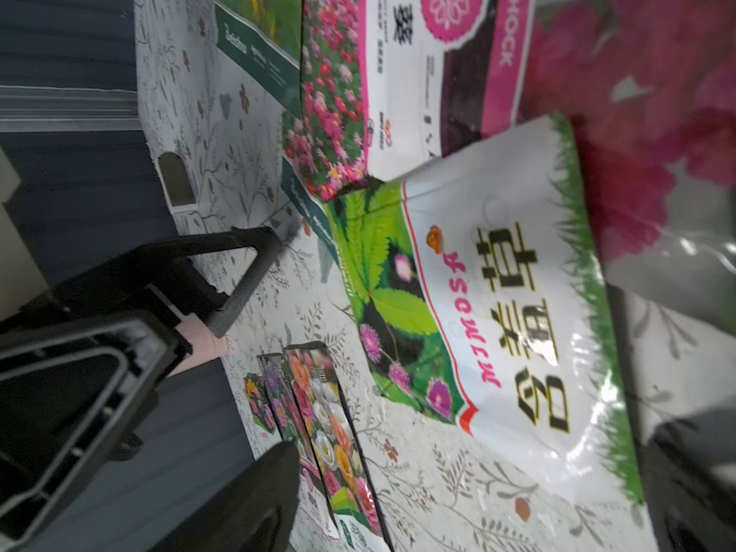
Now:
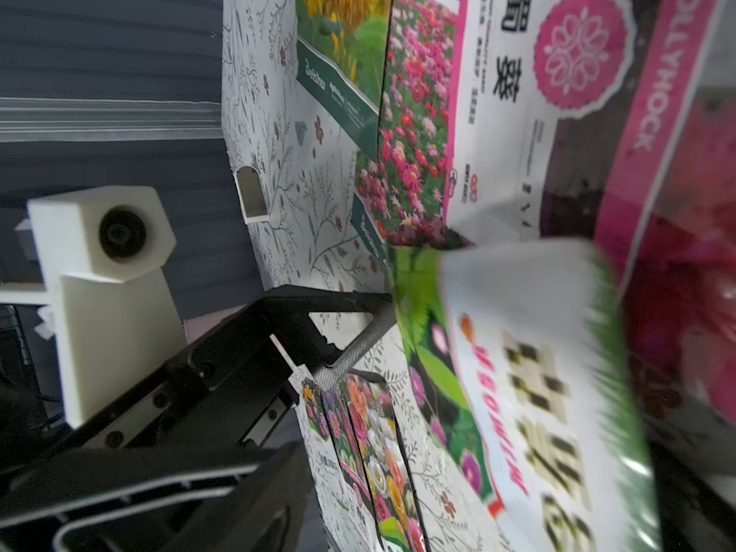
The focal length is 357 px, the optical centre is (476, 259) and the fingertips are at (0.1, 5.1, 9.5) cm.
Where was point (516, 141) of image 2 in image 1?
[415, 79]
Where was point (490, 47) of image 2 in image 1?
out of view
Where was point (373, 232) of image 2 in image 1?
[303, 192]
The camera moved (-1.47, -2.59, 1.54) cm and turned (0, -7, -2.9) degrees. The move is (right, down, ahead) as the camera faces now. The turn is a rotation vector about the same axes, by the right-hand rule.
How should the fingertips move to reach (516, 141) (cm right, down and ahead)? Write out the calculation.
Same point in image 1: (415, 79)
Lens distortion: small, but non-square pixels can throw off triangulation
Depth ≈ 10.7 cm
Right of the camera ≈ 1.2 cm
Down from the camera ≈ -3.3 cm
From the fingertips = (right, down, depth) − fingertips = (1.2, -3.3, 10.7) − (0.1, 5.1, 9.5) = (1.1, -8.4, 1.2) cm
Between the fingers? no
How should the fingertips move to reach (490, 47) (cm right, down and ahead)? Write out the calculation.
Same point in image 1: out of view, so can't triangulate
Depth ≈ 10.7 cm
Right of the camera ≈ 0.4 cm
Down from the camera ≈ -5.9 cm
From the fingertips = (right, down, depth) − fingertips = (0.4, -5.9, 10.7) − (0.1, 5.1, 9.5) = (0.3, -11.0, 1.2) cm
Between the fingers? no
